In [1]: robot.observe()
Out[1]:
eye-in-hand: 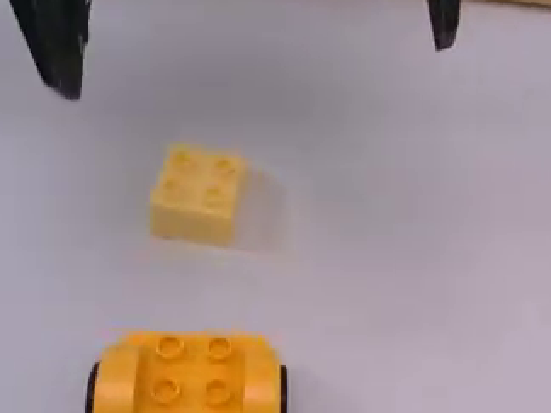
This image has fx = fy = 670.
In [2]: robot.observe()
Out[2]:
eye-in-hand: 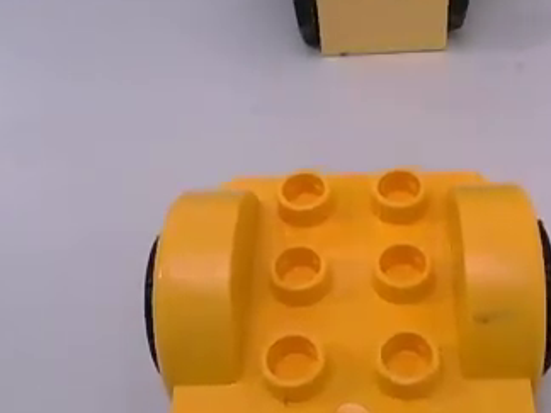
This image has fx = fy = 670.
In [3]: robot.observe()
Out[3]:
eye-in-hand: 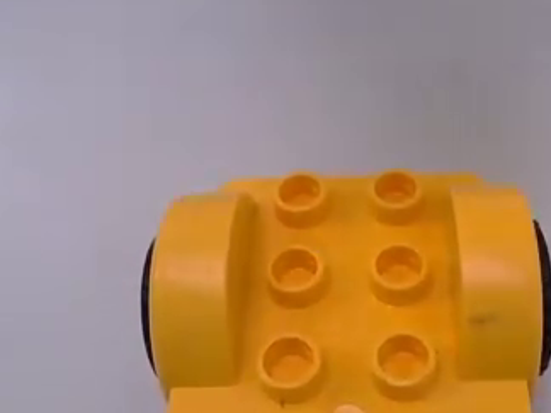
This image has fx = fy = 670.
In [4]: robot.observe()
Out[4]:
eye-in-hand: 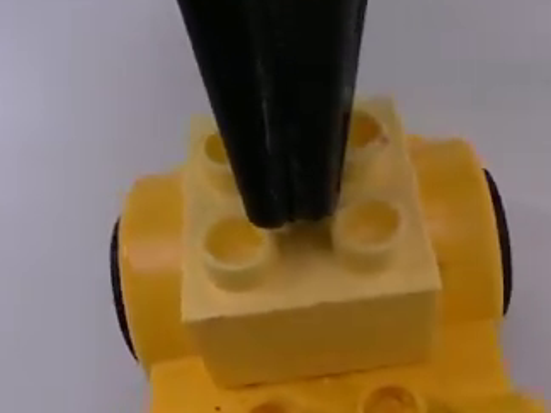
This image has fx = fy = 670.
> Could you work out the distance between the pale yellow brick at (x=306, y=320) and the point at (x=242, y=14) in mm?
37 millimetres.
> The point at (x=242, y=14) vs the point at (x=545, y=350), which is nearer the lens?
The point at (x=242, y=14).
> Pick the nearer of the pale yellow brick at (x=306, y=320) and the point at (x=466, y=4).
The pale yellow brick at (x=306, y=320).
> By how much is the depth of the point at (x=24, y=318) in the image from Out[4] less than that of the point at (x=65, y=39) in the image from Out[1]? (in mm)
47 millimetres.
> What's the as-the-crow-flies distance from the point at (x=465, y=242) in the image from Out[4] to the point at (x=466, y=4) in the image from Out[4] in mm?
107 millimetres.
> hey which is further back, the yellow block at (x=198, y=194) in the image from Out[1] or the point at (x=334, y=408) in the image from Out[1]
The yellow block at (x=198, y=194) in the image from Out[1].
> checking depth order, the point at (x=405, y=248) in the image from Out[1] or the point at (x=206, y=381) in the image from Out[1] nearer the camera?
The point at (x=206, y=381) in the image from Out[1].
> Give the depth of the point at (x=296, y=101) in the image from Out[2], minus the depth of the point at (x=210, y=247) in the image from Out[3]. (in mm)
71 millimetres.
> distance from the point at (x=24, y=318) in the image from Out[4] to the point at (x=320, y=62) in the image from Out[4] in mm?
90 millimetres.
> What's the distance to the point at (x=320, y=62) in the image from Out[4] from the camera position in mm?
72 millimetres.
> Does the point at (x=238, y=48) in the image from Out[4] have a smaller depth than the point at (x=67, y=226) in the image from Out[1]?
Yes.
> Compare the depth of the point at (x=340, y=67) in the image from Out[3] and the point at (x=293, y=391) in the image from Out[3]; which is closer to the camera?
The point at (x=293, y=391) in the image from Out[3].
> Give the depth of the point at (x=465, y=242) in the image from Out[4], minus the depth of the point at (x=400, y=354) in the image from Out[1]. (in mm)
-155 millimetres.
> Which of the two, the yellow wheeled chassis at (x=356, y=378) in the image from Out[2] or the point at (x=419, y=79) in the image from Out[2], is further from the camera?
The point at (x=419, y=79) in the image from Out[2].
